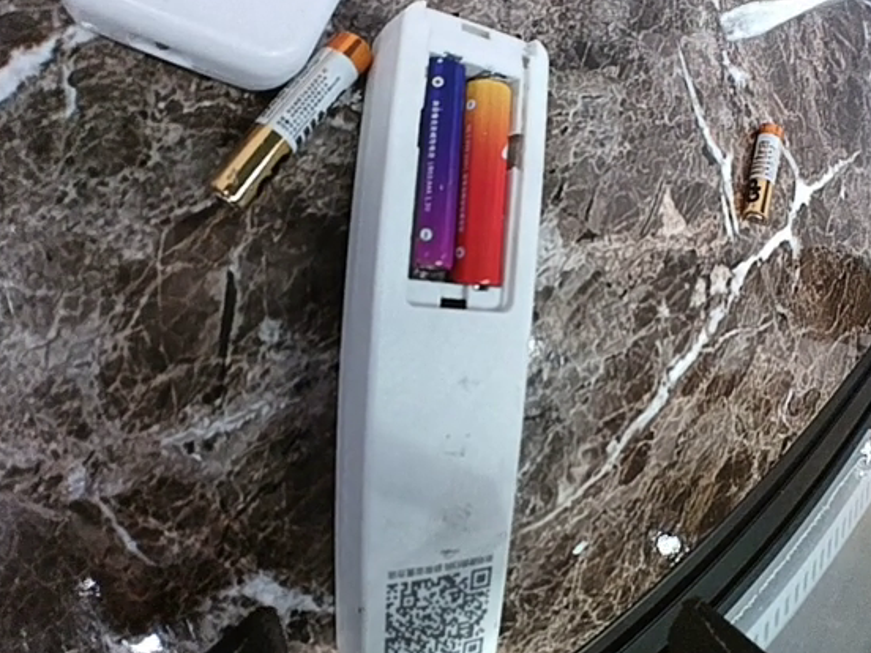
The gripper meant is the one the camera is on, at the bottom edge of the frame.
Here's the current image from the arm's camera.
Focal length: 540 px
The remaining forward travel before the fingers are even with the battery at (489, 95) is 0.052 meters.
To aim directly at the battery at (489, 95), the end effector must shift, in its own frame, up.
